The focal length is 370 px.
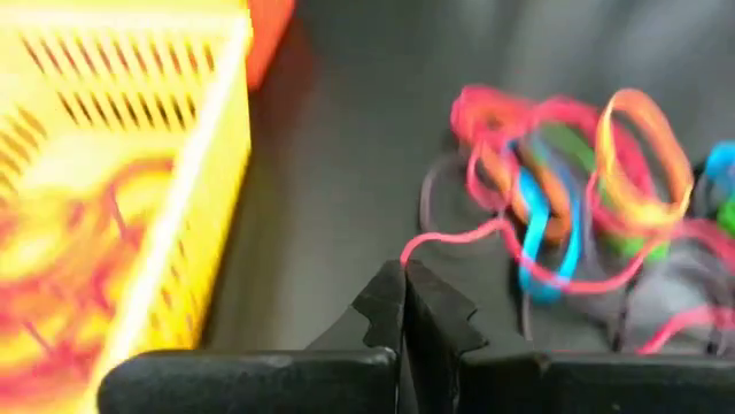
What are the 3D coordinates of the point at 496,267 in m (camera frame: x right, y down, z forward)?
(0.049, 0.022, 0.146)

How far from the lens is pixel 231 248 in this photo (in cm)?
14.8

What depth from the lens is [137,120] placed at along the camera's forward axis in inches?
6.75

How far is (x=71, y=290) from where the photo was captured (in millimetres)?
132

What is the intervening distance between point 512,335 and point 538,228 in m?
0.099

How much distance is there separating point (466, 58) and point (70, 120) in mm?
206

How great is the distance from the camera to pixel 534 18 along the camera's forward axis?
0.242 metres

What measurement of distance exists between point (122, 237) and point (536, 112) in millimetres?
199

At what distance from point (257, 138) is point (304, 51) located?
0.233 feet

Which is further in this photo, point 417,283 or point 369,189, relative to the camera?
point 369,189

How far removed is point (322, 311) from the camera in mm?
135

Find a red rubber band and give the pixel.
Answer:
(467, 237)

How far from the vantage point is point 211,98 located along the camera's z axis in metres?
0.109

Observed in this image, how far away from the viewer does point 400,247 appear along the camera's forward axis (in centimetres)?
15.0

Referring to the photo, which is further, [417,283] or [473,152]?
[473,152]

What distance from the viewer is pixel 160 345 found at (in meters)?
0.090

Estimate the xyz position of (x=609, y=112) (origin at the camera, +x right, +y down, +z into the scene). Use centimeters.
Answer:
(11.5, -4.7, 17.7)
